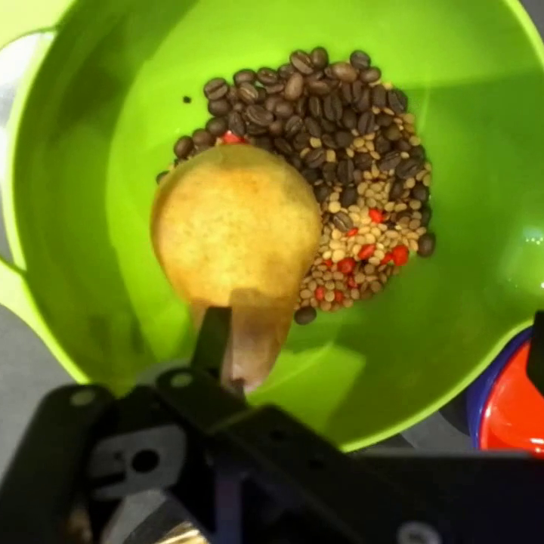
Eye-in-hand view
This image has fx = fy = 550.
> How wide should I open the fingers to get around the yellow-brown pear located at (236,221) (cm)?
about 5.9 cm
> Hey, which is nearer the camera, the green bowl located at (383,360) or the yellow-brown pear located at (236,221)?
the yellow-brown pear
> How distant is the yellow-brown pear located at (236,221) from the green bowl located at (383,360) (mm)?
about 91 mm
